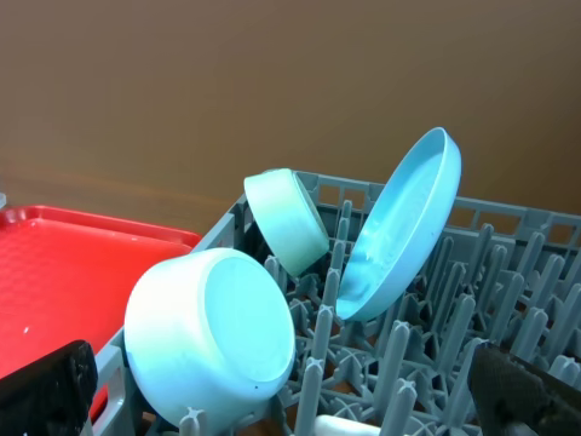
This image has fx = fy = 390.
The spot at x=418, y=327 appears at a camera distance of 15.4 in.
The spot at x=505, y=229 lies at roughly 19.4 in from the camera.
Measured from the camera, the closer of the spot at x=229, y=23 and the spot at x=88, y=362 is the spot at x=88, y=362.
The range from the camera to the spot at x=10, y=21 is 24.2 in.
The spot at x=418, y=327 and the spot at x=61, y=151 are 25.9 in apart.
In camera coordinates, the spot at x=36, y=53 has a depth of 24.8 in.
